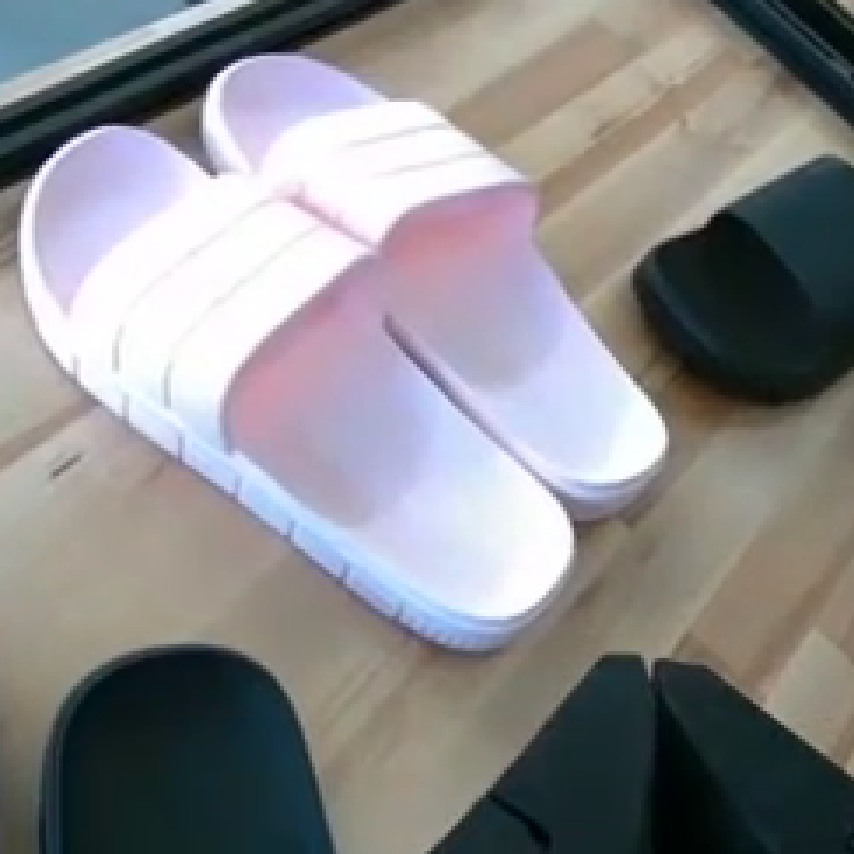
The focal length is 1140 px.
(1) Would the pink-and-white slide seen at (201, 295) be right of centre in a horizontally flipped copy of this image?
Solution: Yes.
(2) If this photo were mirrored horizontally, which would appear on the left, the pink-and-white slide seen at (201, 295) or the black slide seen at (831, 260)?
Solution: The black slide.
